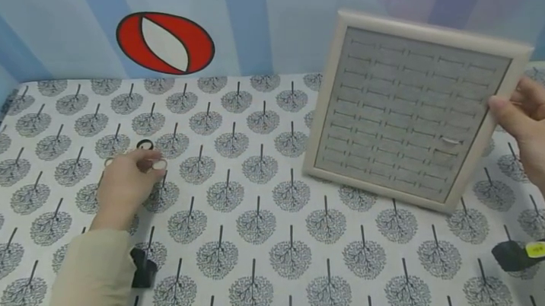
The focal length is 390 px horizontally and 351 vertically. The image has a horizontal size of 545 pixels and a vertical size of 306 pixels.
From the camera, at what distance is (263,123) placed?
0.597 metres

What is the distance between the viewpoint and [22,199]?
544 millimetres

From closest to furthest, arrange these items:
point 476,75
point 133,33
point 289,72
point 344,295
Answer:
1. point 476,75
2. point 344,295
3. point 133,33
4. point 289,72

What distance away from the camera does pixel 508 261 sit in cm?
39.5

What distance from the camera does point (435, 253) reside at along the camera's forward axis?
1.561ft

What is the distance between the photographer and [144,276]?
453 mm

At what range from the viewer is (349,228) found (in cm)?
49.9

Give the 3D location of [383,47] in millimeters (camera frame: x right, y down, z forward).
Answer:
(119, -125, 409)

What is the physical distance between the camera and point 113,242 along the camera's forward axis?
39.9cm

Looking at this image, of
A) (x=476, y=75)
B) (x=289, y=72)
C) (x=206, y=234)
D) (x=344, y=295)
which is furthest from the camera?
(x=289, y=72)

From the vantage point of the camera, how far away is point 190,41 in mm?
572

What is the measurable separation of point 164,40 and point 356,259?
425mm

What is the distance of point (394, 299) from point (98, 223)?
1.093 feet

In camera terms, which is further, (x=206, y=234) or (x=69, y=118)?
(x=69, y=118)

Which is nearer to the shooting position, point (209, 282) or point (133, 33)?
point (209, 282)

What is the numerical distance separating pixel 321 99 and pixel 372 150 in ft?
0.303

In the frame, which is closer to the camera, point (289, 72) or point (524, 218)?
point (524, 218)

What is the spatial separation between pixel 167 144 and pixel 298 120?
0.198m

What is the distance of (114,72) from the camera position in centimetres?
64.7

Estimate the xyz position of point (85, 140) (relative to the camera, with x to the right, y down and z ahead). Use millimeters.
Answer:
(-276, -21, 592)

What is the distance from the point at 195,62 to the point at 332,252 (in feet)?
1.213

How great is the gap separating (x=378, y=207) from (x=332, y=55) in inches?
8.84

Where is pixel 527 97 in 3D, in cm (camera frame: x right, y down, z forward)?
(27.6, -6.6, 41.1)
